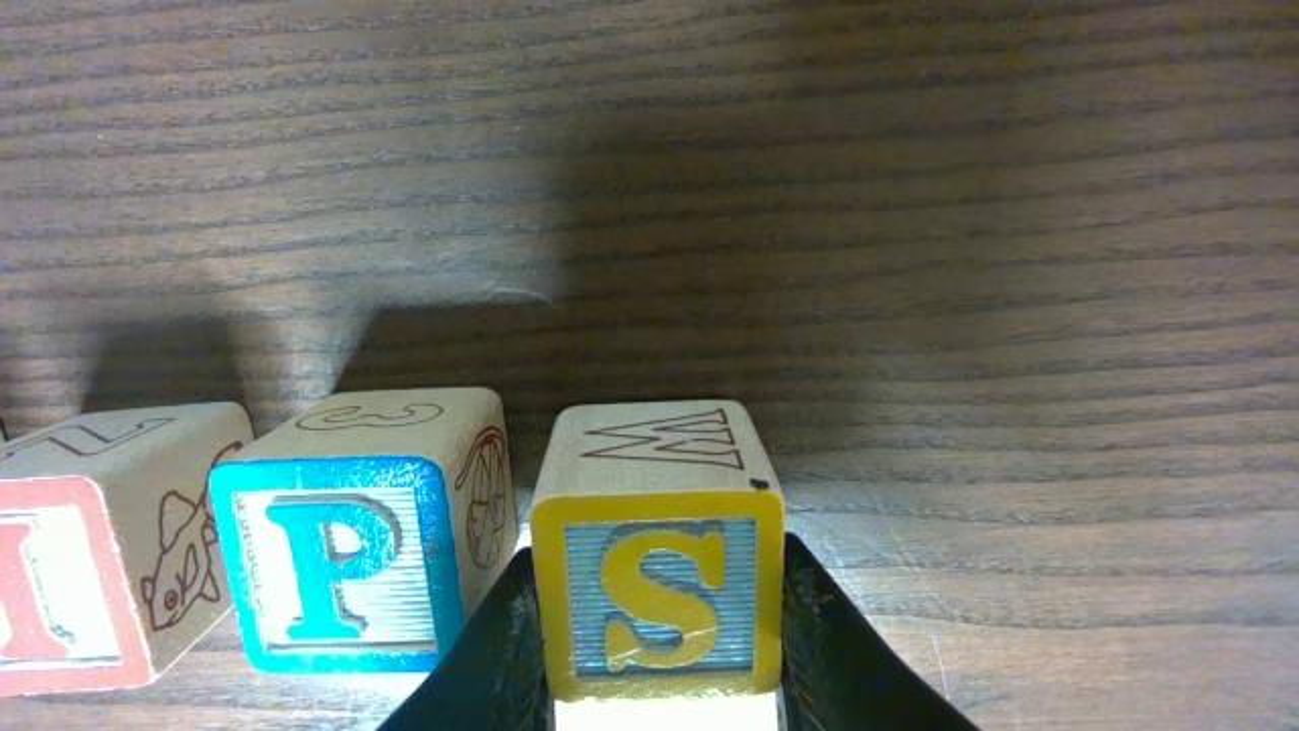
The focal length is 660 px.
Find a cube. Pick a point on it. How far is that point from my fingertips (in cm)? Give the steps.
Where the fingertips would meet: pixel (642, 604), depth ≈ 9.5 cm
Cube: pixel (656, 504), depth ≈ 7.8 cm
Ahead = object depth - fingertip depth = 7.8 - 9.5 = -1.7 cm
Right of the fingertips ≈ 0.2 cm
Down from the fingertips ≈ -1.8 cm
Straight-line distance = √(ahead² + right² + down²) = √((-1.7)² + 0.2² + (-1.8)²) = 2.5 cm
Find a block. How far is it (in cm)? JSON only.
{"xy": [114, 595], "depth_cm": 8.3}
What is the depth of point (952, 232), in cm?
9.9
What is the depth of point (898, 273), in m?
0.10
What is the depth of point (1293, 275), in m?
0.10
